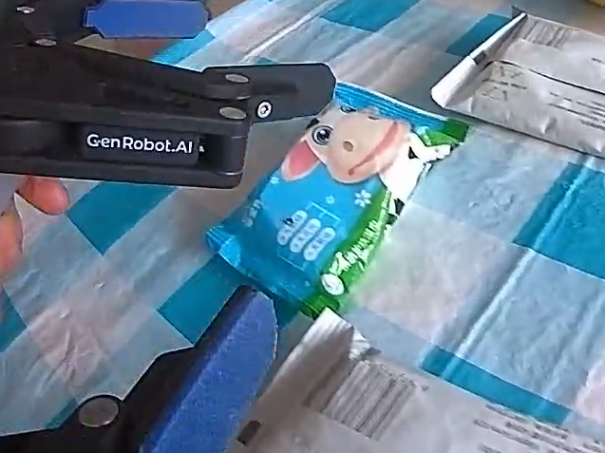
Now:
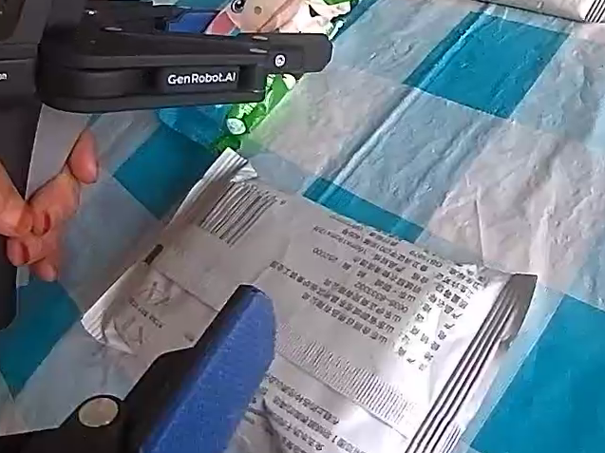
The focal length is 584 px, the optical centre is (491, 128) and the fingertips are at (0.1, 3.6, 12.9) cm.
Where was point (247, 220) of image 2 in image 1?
[387, 410]
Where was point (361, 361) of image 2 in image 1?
out of view
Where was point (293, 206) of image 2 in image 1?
[440, 394]
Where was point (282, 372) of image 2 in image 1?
out of view
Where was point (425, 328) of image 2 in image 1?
out of view
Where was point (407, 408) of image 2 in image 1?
out of view
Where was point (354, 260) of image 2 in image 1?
out of view
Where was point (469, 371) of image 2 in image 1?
out of view
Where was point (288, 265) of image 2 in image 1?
out of view
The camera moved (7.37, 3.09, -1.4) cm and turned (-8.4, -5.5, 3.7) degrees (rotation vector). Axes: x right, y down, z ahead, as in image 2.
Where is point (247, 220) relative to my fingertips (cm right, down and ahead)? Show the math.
Same point in image 1: (387, 410)
Lens distortion: large, but it mostly cancels out here
Without the rotation = (387, 410) rotated by (8.4, 5.5, -3.7) degrees = (463, 312)
Parallax in x = 463 − 247 = 216 px
Pixels from centre = 463 − 491 = -28 px
Depth = (focal length × move right − pixels from centre × move ahead) / parallax = (584 × 7.37 − (-28) × (-1.4)) / 216 = (4304.08 − 39.2) / 216 = 4264.88 / 216 = 19.7 cm
Right of the camera ≈ -8.9 cm
Down from the camera ≈ 3.3 cm
Offset = (right, down, depth) − fingertips = (-8.9, 3.3, 19.7) − (0.1, 3.6, 12.9) = (-9.0, -0.3, 6.8) cm
Between the fingers? no
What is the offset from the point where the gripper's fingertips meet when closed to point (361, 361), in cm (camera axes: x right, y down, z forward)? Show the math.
Same point in image 1: out of view, so can't triangulate
Depth ≈ 15.0 cm
Right of the camera ≈ -3.6 cm
Down from the camera ≈ 6.5 cm
Offset = (right, down, depth) − fingertips = (-3.6, 6.5, 15.0) − (0.1, 3.6, 12.9) = (-3.7, 2.9, 2.1) cm
Between the fingers? no
